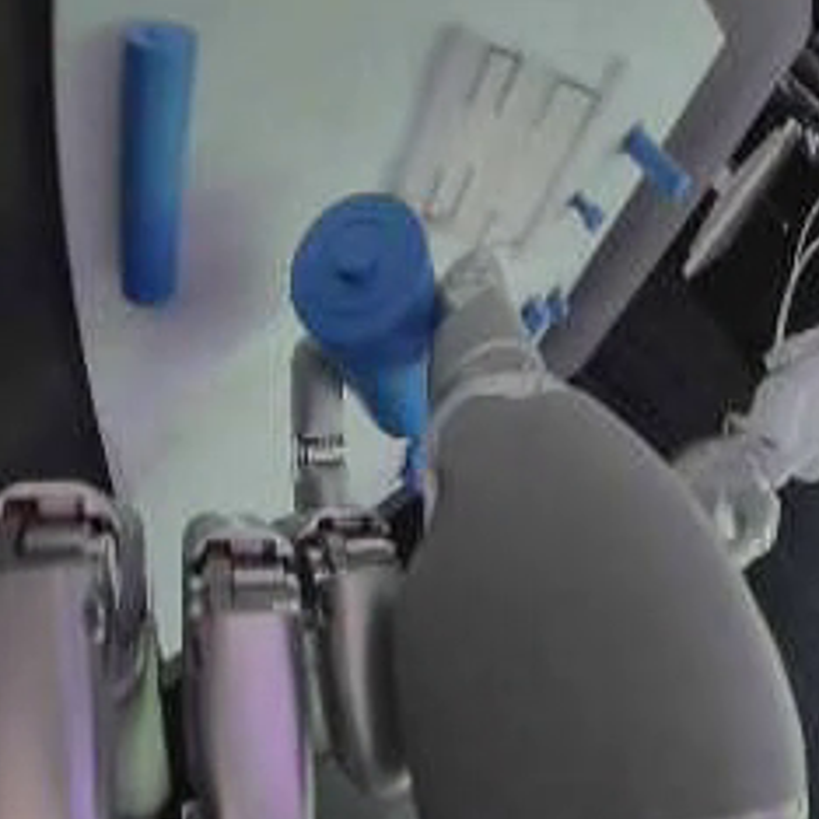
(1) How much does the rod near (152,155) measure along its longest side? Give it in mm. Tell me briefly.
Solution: Physically, the rod near (152,155) is about 47 millimetres in length.
